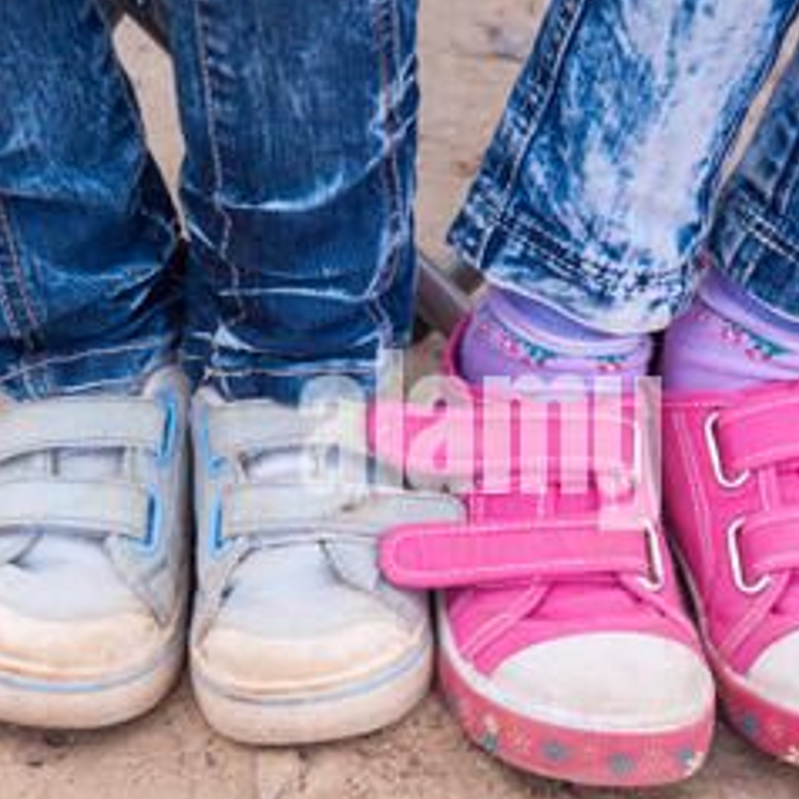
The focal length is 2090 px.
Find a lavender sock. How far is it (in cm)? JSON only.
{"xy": [545, 347], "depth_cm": 64.7}
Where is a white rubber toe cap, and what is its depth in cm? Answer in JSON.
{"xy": [609, 683], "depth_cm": 59.6}
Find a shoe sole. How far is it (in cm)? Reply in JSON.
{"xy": [569, 740], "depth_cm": 59.3}
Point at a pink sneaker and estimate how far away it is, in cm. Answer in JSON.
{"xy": [552, 585], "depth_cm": 62.6}
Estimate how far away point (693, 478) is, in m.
0.656
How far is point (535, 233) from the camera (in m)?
0.615
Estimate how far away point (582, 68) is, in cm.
59.1
